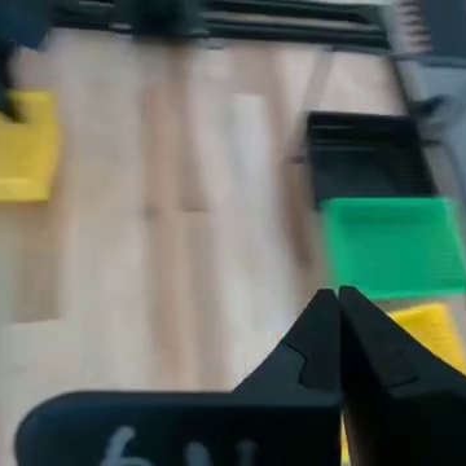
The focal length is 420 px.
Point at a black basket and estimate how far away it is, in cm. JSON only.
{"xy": [361, 146], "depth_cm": 55.4}
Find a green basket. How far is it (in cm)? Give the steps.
Position in the image: (394, 238)
Opposite edges: (326, 248), (464, 248)
Size in pixels = 464 - 326 = 138 px
True size ≈ 15.9 cm
Depth = focal length · true size / size in pixels = 420 · 15.9 / 138 = 48.4 cm
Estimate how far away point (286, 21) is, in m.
0.687
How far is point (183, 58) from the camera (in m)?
0.611
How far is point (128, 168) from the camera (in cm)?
52.6
